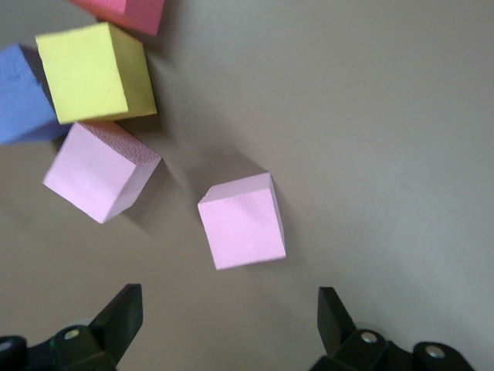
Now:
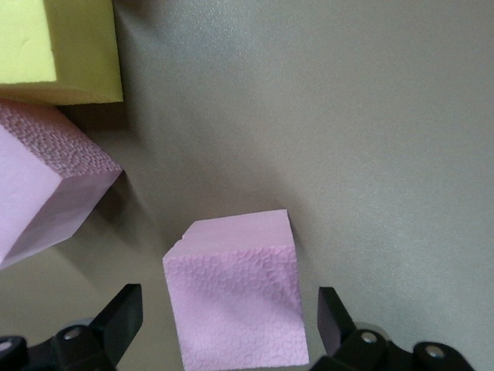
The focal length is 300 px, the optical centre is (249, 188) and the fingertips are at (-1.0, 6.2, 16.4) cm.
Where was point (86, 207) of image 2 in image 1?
[141, 184]
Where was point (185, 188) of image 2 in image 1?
[203, 165]
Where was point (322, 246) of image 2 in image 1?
[294, 194]
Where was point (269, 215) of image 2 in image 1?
[259, 176]
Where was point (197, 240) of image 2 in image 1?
[215, 194]
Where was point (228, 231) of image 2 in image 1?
[233, 187]
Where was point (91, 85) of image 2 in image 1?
[141, 107]
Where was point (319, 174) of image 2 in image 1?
[287, 147]
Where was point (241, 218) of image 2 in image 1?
[241, 180]
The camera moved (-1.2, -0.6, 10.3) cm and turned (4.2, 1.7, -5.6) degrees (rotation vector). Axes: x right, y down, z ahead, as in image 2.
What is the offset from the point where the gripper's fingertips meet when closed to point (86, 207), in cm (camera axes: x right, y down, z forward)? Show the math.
Match in image 1: (141, 184)
Lens distortion: small
Corrected for the turn = (141, 184) rotated by (-4.2, -1.7, 5.6) degrees = (131, 195)
Shift in x = 131 - 86 = 45 px
Pixels from centre = 131 - 249 = -118 px
Depth = (focal length * move right - pixels from centre * move ahead) / shift = (300 * (-1.2) - (-118) * 10.3) / 45 = (-360 - (-1215.4)) / 45 = 855.4 / 45 = 19.0 cm
Right of the camera = (x - centre x) * depth / focal length = (86 - 249) * 19.0 / 300 = -10.3 cm
Down from the camera = (y - centre y) * depth / focal length = (207 - 188) * 19.0 / 300 = 1.2 cm
Offset = (right, down, depth) - fingertips = (-10.3, 1.2, 19.0) - (-1.0, 6.2, 16.4) = (-9.3, -5.0, 2.6) cm
Would the fingertips close on that exact spot? no
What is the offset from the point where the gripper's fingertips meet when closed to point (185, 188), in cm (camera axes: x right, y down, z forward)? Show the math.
Match in image 1: (203, 165)
Lens distortion: small
Corrected for the turn = (203, 165) rotated by (-4.2, -1.7, 5.6) degrees = (195, 182)
Shift in x = 195 - 185 = 10 px
Pixels from centre = 195 - 249 = -54 px
Depth = (focal length * move right - pixels from centre * move ahead) / shift = (300 * (-1.2) - (-54) * 10.3) / 10 = (-360 - (-556.2)) / 10 = 196.2 / 10 = 19.6 cm
Right of the camera = (x - centre x) * depth / focal length = (185 - 249) * 19.6 / 300 = -4.2 cm
Down from the camera = (y - centre y) * depth / focal length = (188 - 188) * 19.6 / 300 = 0.0 cm
Offset = (right, down, depth) - fingertips = (-4.2, 0.0, 19.6) - (-1.0, 6.2, 16.4) = (-3.2, -6.2, 3.2) cm
Would the fingertips close on that exact spot? no
